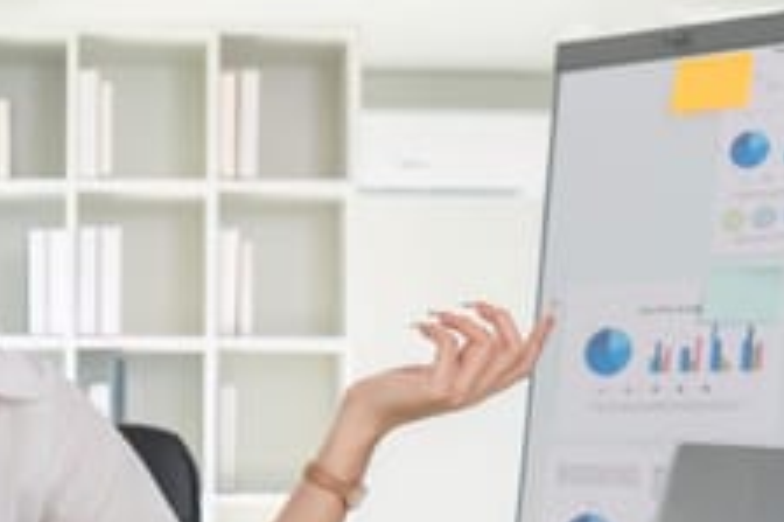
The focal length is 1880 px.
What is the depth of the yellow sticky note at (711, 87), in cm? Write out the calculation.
Edge pixels: (670, 87), (753, 79)
Physical span ≈ 9.0 cm
Span in pixels = sqrt((753 - 670)^2 + (87 - 79)^2) = 83 px
Distance = focal length * physical span / span in pixels = 1880 * 9.0 / 83 = 203.9 cm
